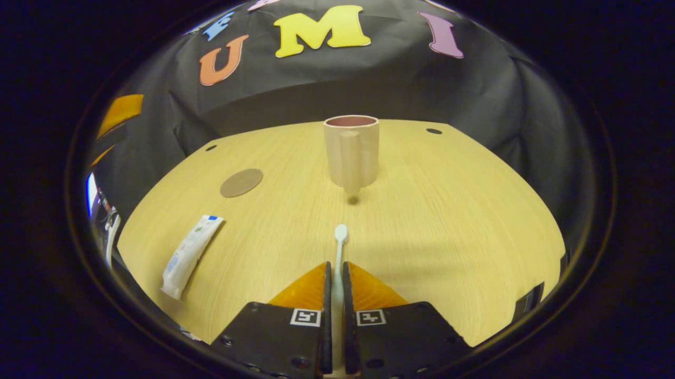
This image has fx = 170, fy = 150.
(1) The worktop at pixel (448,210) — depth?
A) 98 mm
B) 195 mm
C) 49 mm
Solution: B) 195 mm
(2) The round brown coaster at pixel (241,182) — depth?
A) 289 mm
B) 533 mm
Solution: A) 289 mm
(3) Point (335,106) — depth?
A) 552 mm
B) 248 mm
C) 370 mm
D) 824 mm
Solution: A) 552 mm
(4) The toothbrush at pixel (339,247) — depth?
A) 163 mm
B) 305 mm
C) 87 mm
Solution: A) 163 mm
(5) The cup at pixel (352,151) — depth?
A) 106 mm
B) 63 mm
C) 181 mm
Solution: C) 181 mm
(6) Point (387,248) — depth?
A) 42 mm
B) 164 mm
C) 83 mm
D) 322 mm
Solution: B) 164 mm
